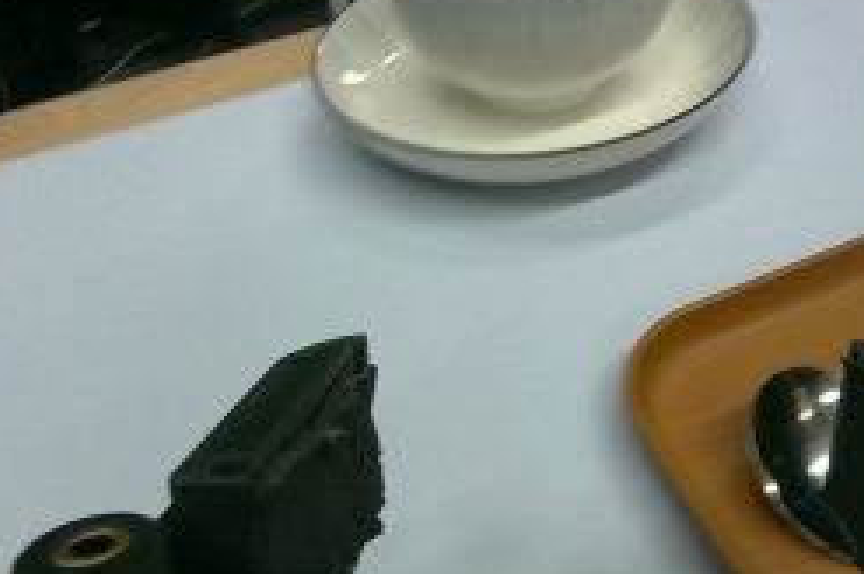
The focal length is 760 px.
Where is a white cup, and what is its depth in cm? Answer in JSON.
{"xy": [526, 19], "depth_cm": 25.6}
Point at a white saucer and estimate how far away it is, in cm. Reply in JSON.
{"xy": [418, 120], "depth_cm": 31.4}
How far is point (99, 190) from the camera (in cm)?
32.0
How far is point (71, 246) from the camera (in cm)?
29.6
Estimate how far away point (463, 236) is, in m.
0.281
